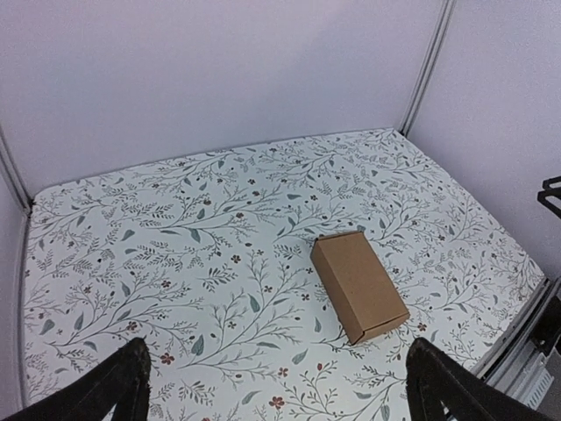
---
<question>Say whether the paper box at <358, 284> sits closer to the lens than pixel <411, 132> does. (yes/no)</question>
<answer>yes</answer>
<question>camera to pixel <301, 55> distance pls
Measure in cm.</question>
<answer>Its depth is about 65.8 centimeters.</answer>
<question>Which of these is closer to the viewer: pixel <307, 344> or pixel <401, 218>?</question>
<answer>Pixel <307, 344> is nearer.</answer>
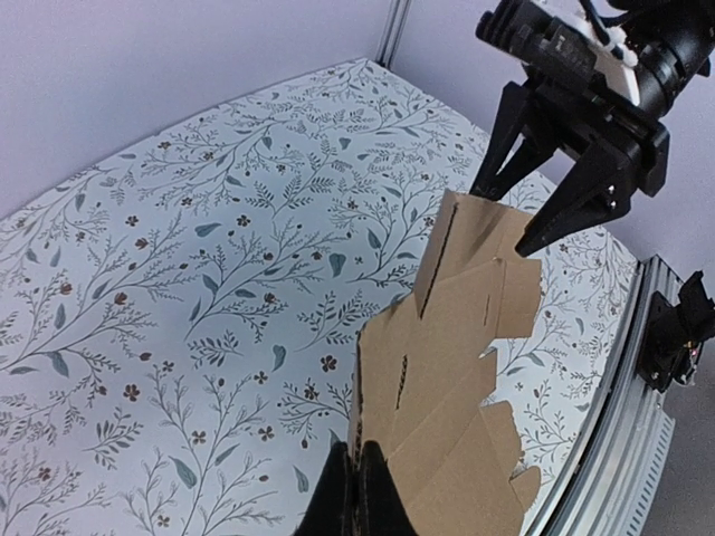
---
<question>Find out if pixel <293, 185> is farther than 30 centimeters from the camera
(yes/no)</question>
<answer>yes</answer>
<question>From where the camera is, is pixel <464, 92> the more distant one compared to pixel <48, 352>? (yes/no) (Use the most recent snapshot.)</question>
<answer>yes</answer>
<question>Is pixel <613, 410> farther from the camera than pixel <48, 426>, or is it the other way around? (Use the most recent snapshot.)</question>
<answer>Pixel <613, 410> is farther.</answer>
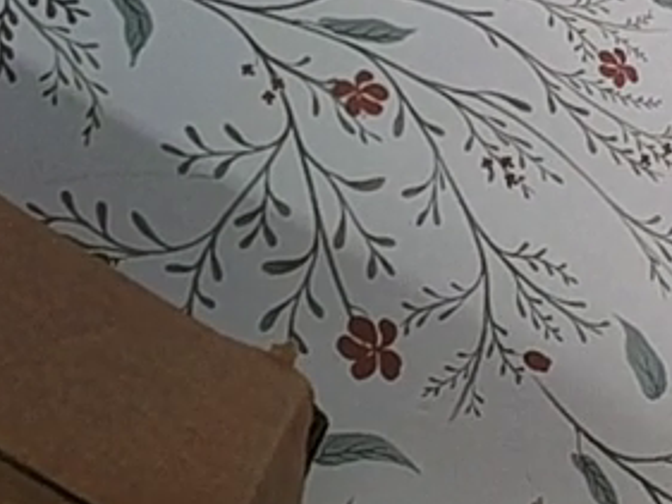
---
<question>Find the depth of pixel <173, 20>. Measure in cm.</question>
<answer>Maybe 23.3 centimeters.</answer>
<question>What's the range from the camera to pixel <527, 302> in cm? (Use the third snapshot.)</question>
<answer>It's about 23.1 centimeters away.</answer>
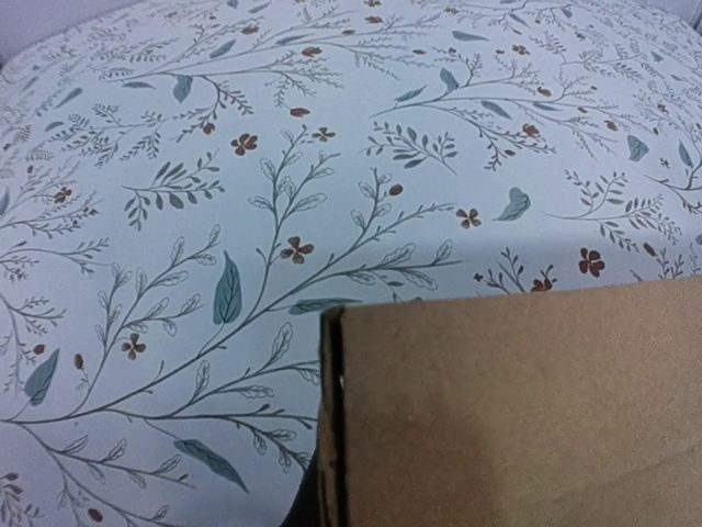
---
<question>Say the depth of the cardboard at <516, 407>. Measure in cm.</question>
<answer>That's 4.7 centimeters.</answer>
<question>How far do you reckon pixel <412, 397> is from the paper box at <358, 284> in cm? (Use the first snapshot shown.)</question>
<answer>It comes to 37.3 centimeters.</answer>
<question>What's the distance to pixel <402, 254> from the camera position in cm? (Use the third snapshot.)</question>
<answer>It's 22.8 centimeters away.</answer>
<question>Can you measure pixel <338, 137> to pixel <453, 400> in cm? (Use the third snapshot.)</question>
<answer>It's about 8.1 centimeters.</answer>
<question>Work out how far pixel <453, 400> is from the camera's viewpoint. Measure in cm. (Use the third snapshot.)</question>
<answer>Somewhere near 22.1 centimeters.</answer>
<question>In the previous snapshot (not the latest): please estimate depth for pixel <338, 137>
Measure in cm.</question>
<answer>Somewhere near 23.3 centimeters.</answer>
